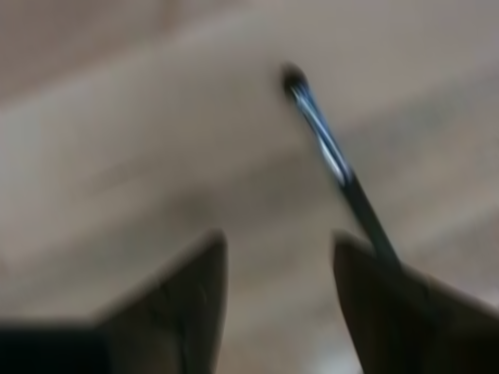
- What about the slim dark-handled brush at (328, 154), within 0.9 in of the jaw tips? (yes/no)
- No
